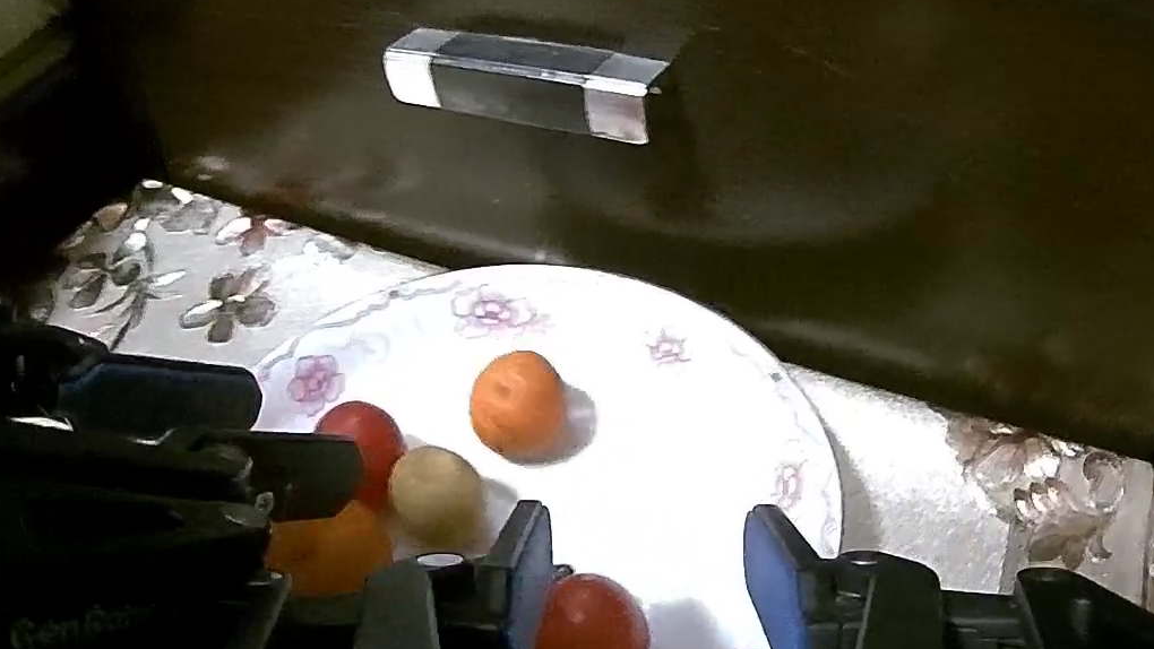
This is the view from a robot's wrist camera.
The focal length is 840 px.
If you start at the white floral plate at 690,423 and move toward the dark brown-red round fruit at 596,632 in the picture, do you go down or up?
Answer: down
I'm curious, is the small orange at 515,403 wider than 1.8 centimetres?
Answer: yes
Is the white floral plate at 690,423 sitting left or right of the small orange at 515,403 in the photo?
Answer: right
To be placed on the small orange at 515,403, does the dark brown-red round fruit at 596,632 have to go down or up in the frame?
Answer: up
